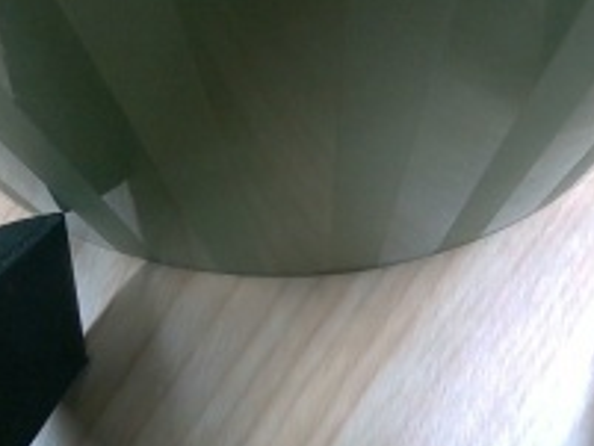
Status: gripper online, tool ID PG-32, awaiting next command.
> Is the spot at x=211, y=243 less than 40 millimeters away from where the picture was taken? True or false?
False
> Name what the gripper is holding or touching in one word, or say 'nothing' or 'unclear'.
Unclear
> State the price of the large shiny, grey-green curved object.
I can't tell its price from the photo.
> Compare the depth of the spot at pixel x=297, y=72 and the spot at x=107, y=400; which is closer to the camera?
The spot at pixel x=297, y=72
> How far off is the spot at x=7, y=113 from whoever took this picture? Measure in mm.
Approximately 66 millimeters
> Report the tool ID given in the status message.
The tool ID is PG-32.
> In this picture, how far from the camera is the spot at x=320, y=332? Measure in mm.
Approximately 97 millimeters
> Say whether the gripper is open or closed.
I can't tell whether it is open or closed, because too little of the gripper is in view.
